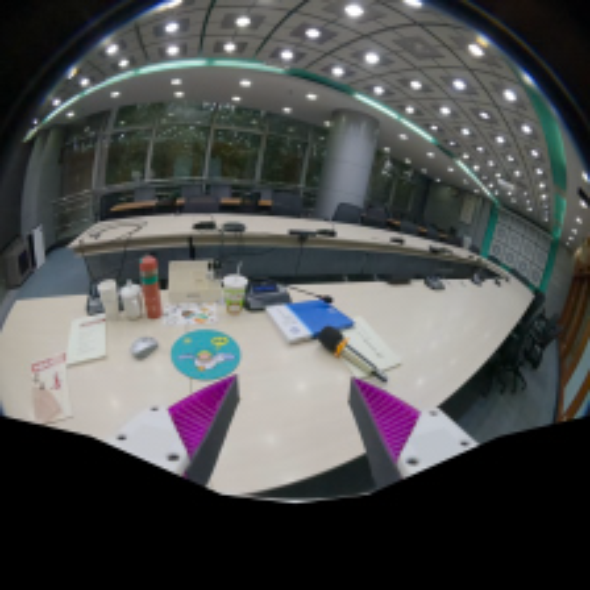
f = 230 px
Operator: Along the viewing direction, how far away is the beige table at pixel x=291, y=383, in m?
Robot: 0.614 metres
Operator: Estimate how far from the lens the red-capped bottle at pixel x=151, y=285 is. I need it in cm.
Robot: 67.6 centimetres
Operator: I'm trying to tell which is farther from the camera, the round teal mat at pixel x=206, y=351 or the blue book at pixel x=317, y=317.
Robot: The blue book
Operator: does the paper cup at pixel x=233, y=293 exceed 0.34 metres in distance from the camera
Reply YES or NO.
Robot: YES
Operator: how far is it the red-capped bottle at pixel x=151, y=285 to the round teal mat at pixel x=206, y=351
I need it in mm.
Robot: 301 millimetres
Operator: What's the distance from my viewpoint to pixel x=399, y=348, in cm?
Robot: 82.7 centimetres
